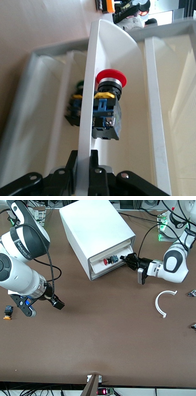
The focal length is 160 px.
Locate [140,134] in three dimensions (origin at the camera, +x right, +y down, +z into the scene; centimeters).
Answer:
(6.5, 5.6, 24.4)

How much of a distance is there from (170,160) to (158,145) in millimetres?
128

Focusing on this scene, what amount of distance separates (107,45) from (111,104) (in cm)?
11.3

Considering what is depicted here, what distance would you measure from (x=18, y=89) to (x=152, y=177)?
238mm

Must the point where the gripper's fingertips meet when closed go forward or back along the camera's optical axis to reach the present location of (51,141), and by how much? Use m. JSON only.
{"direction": "forward", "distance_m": 0.046}

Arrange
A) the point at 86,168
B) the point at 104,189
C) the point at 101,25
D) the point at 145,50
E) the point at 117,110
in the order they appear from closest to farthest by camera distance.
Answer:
the point at 104,189 < the point at 86,168 < the point at 117,110 < the point at 101,25 < the point at 145,50

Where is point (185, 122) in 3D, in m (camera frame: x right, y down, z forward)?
(0.134, 0.038, 0.244)

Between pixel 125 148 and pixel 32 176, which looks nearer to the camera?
pixel 32 176

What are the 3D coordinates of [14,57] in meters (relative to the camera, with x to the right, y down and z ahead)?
(-0.141, -0.068, 0.263)

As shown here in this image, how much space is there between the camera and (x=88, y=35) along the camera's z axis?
0.68m

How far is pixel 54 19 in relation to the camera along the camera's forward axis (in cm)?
39.8

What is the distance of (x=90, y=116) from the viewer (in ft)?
0.52

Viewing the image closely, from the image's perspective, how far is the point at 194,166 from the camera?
21.2 cm

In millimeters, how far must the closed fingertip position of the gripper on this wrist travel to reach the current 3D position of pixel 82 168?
25

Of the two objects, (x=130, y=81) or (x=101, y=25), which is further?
(x=130, y=81)

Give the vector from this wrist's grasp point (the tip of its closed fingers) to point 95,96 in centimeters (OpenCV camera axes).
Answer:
(1.1, -6.6, 1.4)

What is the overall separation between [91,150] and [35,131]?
136 millimetres

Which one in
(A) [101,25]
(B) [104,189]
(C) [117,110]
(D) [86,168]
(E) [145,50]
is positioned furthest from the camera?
(E) [145,50]

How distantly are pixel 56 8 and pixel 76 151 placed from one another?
39.6cm

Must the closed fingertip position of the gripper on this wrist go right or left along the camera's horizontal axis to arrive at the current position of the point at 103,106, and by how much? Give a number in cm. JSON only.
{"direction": "right", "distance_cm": 2.0}

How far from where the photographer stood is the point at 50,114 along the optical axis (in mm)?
283

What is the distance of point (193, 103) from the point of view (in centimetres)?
22.3

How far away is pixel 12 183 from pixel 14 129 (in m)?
0.15

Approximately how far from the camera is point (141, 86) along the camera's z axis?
25.0cm

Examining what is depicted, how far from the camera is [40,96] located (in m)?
0.27

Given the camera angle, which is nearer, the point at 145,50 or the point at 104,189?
the point at 104,189

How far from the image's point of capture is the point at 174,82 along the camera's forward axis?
268 millimetres
